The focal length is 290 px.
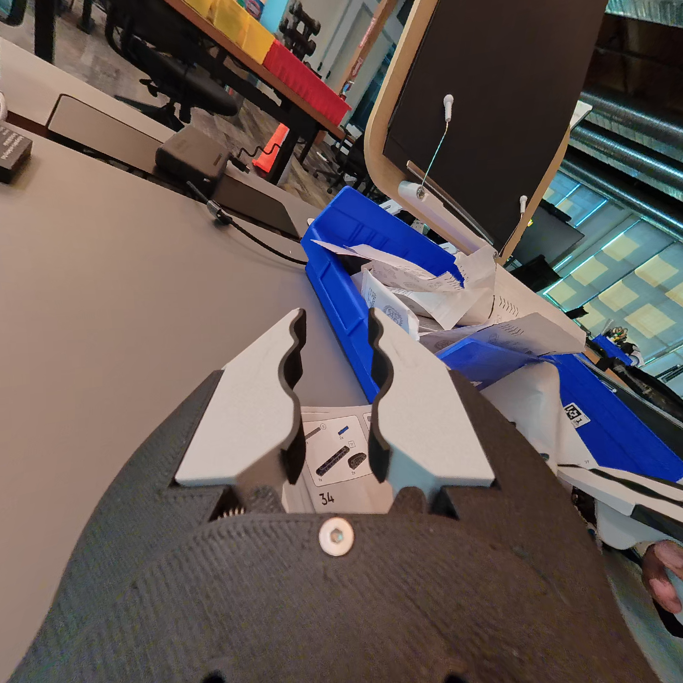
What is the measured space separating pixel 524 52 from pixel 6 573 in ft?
1.88

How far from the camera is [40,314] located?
0.14 metres

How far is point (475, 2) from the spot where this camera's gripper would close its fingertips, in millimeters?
368

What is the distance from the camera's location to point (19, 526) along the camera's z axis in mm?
97

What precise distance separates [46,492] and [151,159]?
0.34 meters

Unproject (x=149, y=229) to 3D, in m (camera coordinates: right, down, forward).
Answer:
(-0.155, -0.091, 0.232)

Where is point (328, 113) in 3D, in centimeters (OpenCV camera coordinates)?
(-6.4, -112.5, 141.3)

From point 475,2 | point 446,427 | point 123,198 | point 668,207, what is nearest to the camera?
point 446,427

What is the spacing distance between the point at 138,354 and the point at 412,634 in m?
0.17

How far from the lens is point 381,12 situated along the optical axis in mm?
4800

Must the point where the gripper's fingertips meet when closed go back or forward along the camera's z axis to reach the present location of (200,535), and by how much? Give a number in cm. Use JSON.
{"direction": "back", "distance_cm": 10.2}

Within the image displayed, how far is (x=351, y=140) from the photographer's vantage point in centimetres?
356.4

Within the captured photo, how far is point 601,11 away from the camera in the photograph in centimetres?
39.6

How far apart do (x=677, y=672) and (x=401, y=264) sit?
452mm

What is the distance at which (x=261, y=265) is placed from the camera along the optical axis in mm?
299

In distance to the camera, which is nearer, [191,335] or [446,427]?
[446,427]

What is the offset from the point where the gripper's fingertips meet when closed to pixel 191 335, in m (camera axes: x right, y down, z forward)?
(-0.099, 0.011, 0.036)

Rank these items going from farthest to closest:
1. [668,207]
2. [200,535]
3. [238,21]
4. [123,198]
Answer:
[668,207]
[238,21]
[123,198]
[200,535]

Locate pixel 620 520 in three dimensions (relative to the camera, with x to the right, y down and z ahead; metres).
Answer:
(0.255, 0.164, 0.262)

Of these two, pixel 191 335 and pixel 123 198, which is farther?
pixel 123 198

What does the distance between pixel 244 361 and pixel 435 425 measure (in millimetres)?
64

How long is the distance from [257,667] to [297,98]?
1672mm

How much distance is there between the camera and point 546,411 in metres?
0.28

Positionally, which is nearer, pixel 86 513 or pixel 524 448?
pixel 524 448

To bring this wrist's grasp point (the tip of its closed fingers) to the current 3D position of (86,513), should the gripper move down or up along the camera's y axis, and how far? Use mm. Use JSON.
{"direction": "down", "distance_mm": 79}

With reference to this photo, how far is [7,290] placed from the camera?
141mm

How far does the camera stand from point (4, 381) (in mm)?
118
